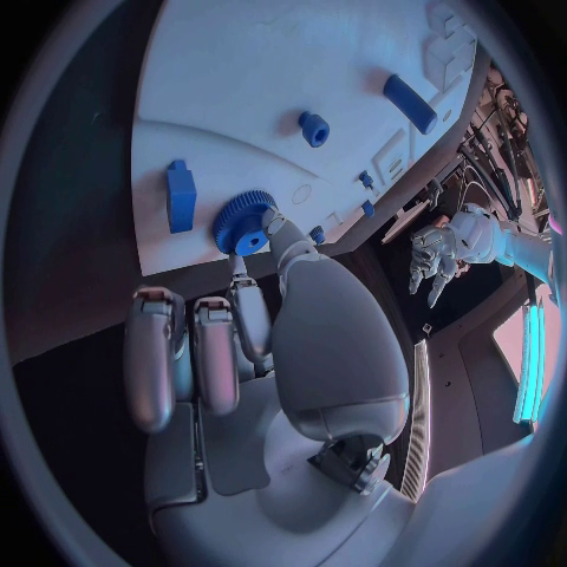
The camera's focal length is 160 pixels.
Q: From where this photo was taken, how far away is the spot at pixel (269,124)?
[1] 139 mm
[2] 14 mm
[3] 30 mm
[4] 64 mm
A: 4
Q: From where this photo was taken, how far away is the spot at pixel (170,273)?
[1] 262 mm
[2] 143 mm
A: 2
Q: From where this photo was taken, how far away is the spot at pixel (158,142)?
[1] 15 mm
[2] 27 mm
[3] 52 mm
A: 3
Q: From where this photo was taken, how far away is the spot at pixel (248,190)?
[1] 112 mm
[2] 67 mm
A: 1
